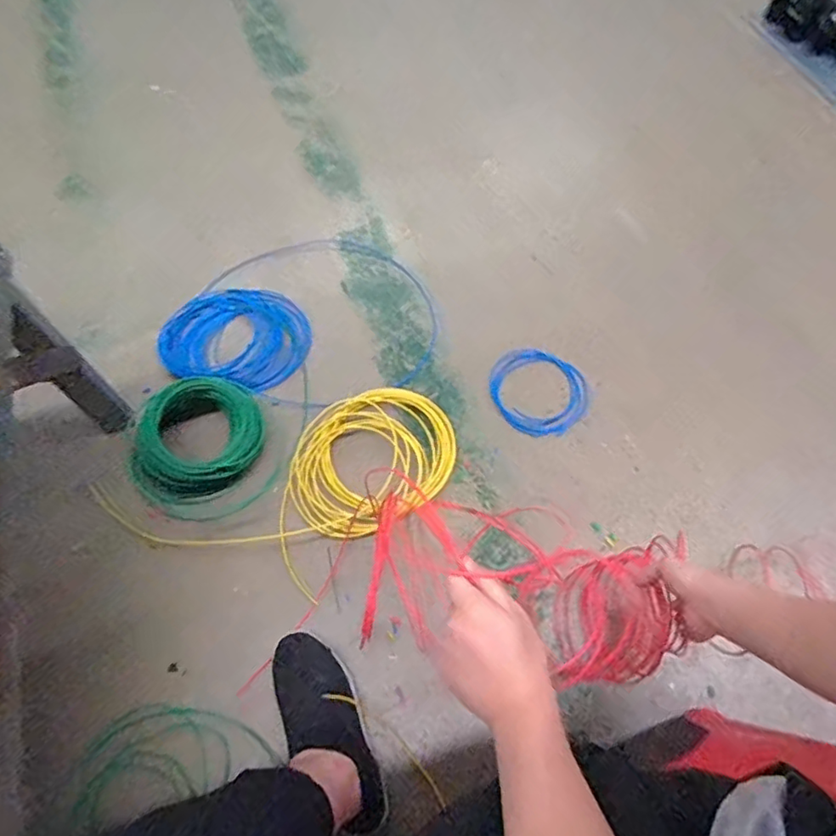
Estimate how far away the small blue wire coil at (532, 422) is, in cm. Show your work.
Edge pixels: (488, 392), (589, 392)
True size ≈ 18.3 cm
Size in pixels = 589 − 488 = 101 px
Focal length ≈ 570 px
Distance = focal length × true size ÷ size in pixels = 570 × 18.3 ÷ 101 = 103.3 cm
